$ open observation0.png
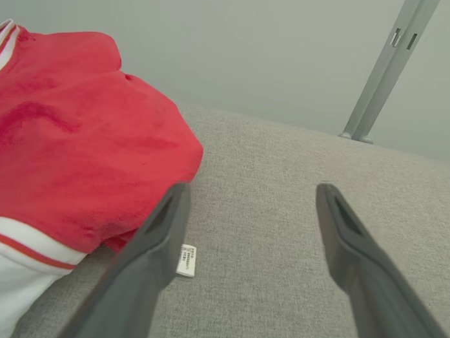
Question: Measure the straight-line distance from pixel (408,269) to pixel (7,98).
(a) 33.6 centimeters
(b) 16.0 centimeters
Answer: a

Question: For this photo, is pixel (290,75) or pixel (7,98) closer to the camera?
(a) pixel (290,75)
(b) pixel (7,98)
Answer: b

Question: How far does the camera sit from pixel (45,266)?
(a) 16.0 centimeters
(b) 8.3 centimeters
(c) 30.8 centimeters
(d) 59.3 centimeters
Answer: a

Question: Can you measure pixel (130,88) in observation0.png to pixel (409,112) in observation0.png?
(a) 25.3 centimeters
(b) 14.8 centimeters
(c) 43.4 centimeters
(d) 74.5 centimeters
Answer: d

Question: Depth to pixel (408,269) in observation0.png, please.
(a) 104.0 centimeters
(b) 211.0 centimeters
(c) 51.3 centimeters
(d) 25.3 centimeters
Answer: d

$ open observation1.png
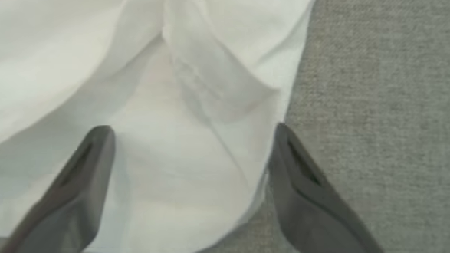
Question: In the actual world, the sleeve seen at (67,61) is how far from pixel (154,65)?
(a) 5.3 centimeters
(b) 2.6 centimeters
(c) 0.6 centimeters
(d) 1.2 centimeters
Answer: b

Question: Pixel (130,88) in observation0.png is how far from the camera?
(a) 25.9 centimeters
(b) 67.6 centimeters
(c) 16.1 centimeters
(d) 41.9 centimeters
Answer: a

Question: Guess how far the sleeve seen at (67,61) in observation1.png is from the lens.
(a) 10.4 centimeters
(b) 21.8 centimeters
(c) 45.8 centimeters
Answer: a

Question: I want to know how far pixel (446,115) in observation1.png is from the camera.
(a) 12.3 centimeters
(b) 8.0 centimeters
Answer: a

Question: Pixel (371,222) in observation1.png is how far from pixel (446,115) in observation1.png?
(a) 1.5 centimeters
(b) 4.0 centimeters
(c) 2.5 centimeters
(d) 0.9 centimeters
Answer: b

